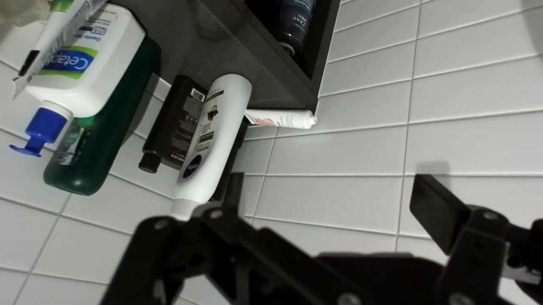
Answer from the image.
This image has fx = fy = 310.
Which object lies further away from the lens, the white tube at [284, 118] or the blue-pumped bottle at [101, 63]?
The white tube is farther.
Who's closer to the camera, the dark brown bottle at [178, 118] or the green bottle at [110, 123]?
The green bottle sits closer.
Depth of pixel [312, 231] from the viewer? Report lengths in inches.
I'd estimate 17.7 inches.
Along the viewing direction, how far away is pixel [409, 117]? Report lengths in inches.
Somewhere near 17.2 inches.
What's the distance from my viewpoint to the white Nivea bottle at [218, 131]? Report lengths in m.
About 0.426 meters from the camera.
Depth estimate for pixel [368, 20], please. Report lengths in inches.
Roughly 22.3 inches from the viewpoint.
